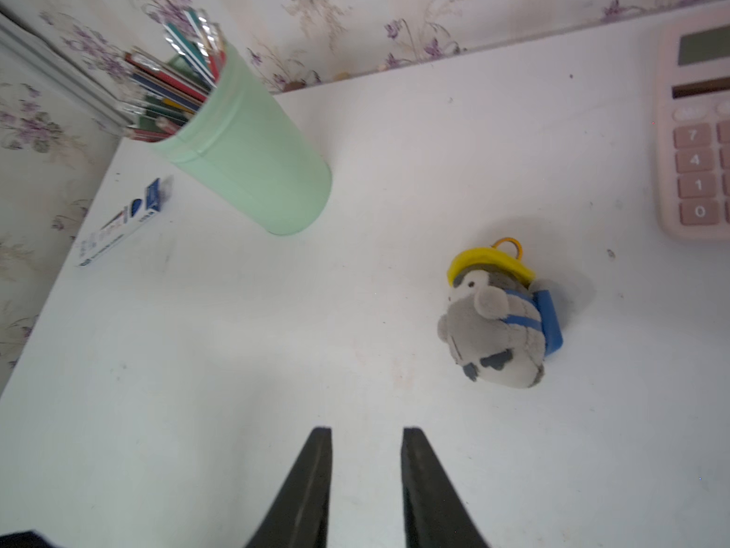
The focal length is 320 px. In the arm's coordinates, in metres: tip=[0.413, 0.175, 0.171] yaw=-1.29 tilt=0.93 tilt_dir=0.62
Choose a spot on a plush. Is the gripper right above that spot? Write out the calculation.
Plush: at (499, 328)
Spot straight below the gripper: (451, 424)
Gap right in the image ≈ 0.042 m
Gap up in the image ≈ 0.050 m
Image right, in the arm's axes = (cos(yaw), sin(yaw)) = (cos(-1.29), sin(-1.29)) = (0.277, -0.961)
Image up, in the arm's axes = (-sin(yaw), cos(yaw)) = (0.961, 0.277)
Move = gap right * image right + gap up * image up = 0.042 * (0.277, -0.961) + 0.050 * (0.961, 0.277) = (0.060, -0.027) m
Target = tip + move = (0.413, 0.175) + (0.060, -0.027) = (0.473, 0.148) m
Distance to move = sqrt(0.060^2 + (-0.027)^2) = 0.066 m
Lined up (within 0.02 m)? 0.066 >= 0.02, so no
